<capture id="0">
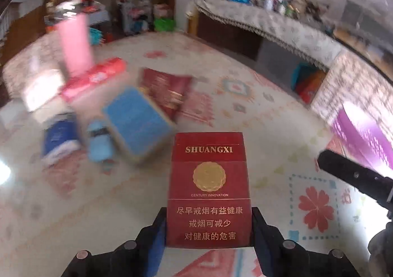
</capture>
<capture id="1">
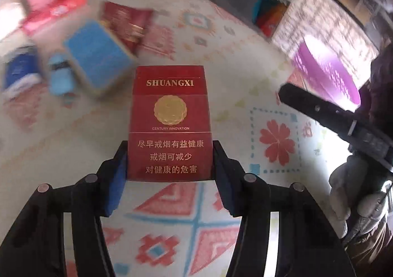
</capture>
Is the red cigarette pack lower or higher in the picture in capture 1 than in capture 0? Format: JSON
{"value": "higher"}
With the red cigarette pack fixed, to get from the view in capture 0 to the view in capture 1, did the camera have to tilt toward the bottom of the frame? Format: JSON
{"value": "yes"}
